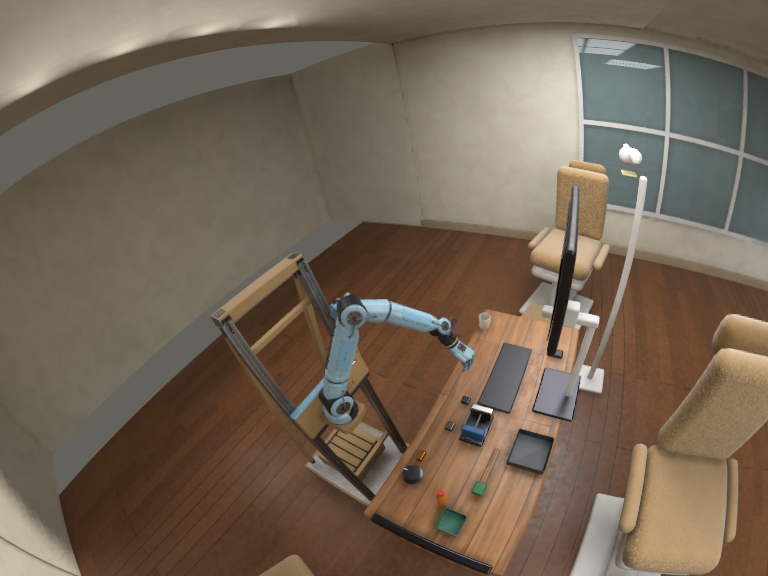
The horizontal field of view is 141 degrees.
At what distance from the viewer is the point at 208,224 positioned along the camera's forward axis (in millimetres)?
4262

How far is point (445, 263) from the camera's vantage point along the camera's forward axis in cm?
424.3

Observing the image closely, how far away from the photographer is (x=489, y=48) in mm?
3028

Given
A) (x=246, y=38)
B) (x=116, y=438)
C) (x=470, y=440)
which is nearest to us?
(x=470, y=440)

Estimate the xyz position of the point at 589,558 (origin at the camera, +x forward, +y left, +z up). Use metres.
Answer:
(1.106, -1.284, -1.690)

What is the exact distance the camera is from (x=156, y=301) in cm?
372.7

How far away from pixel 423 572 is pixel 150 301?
4.580m

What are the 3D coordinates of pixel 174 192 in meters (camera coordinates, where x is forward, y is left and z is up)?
(3.663, 3.037, 1.385)

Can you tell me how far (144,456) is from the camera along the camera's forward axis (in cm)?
230.7

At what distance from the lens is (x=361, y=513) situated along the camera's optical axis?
5.927 ft

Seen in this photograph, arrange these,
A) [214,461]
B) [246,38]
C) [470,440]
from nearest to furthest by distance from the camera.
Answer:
[470,440] < [246,38] < [214,461]

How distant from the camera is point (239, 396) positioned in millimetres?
2914

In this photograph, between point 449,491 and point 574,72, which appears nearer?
point 449,491

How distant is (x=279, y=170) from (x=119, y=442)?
4.998 m

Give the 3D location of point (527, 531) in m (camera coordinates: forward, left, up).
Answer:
(1.447, -0.940, -1.594)

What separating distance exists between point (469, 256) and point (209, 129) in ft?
14.435

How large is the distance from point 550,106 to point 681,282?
115.07 inches

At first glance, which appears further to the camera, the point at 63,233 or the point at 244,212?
the point at 244,212

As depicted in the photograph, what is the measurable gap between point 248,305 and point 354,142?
15.514 ft

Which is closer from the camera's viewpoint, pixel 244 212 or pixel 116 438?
pixel 116 438

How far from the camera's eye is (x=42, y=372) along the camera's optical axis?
2202mm

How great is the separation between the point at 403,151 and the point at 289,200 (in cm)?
232.5

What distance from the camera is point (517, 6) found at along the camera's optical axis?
1923 mm
